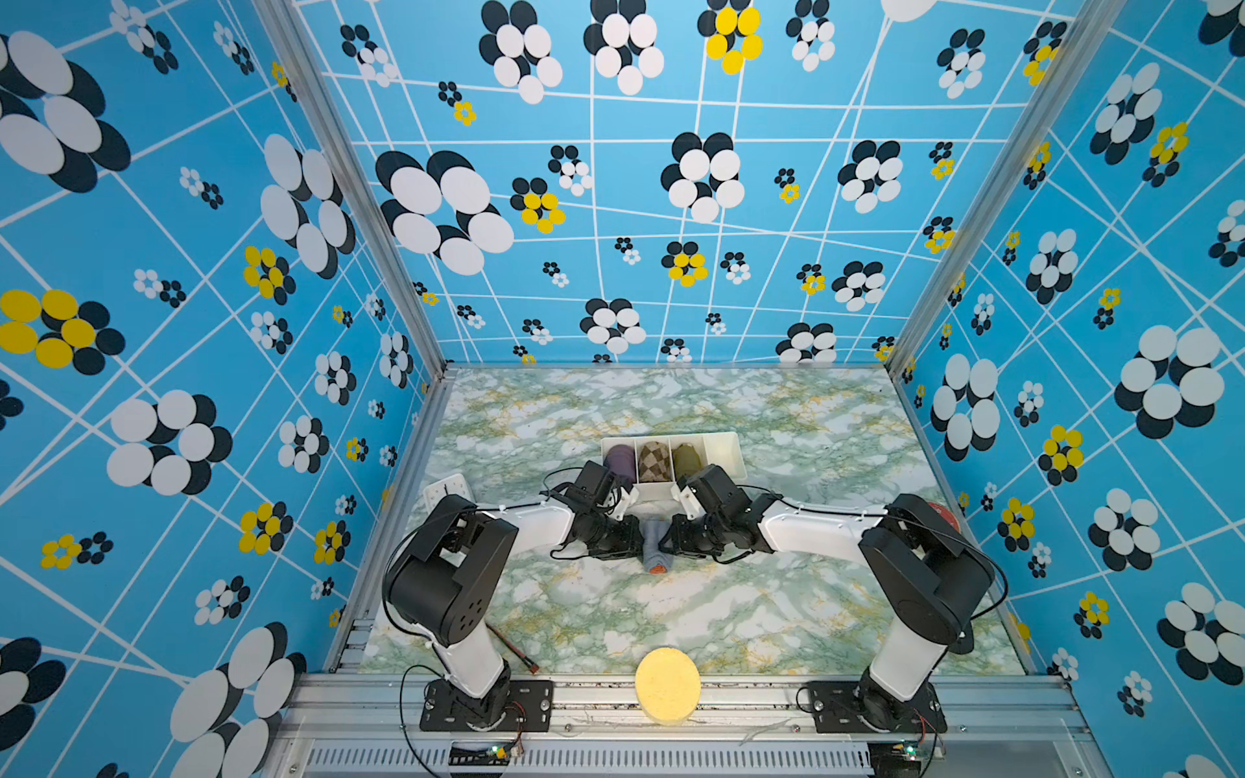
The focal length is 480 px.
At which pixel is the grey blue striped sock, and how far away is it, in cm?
(656, 562), 86.0 cm
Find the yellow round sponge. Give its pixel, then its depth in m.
(668, 682), 0.746 m
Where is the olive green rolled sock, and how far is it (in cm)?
(686, 458), 99.0 cm
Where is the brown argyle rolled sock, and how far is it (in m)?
(654, 457), 0.982 m
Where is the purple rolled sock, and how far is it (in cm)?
(620, 458), 99.7 cm
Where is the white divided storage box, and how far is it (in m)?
(655, 464), 0.975 m
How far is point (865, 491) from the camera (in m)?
1.00
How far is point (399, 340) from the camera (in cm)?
109.0
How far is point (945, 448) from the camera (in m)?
1.07
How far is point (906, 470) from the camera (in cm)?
103.0
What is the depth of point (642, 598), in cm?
86.4
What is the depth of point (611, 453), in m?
1.02
